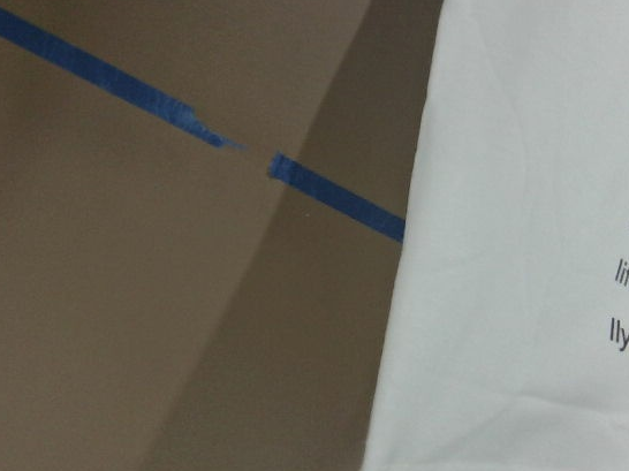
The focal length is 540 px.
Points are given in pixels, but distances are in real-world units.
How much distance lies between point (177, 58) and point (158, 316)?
0.357 feet

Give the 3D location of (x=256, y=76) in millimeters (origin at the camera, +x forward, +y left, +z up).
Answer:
(226, 24, 67)

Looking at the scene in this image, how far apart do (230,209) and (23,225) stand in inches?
3.31

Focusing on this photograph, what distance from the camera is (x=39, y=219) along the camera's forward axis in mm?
221

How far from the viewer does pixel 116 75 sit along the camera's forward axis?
21.9 cm

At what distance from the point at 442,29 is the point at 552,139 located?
0.205 ft

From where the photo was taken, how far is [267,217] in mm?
233

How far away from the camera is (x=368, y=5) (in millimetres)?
227

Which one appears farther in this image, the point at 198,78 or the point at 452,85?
the point at 198,78

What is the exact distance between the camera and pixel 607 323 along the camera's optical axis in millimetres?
224

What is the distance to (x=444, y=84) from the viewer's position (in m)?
0.195

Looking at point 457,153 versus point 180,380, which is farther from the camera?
point 180,380

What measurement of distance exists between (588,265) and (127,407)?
0.205 meters

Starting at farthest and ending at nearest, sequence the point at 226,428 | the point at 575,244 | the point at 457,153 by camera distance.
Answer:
1. the point at 226,428
2. the point at 575,244
3. the point at 457,153

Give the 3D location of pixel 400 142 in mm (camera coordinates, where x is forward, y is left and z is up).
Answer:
(235, -38, 41)

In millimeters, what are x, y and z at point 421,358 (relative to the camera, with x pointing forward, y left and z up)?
(187, -37, -43)

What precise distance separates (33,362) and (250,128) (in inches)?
5.29

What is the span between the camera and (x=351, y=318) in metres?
0.241

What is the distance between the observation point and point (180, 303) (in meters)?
0.232

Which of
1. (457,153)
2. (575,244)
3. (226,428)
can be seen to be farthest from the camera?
(226,428)

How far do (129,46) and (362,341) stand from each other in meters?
0.160

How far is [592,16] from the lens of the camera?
0.213 meters

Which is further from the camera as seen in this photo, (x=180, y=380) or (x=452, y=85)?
(x=180, y=380)
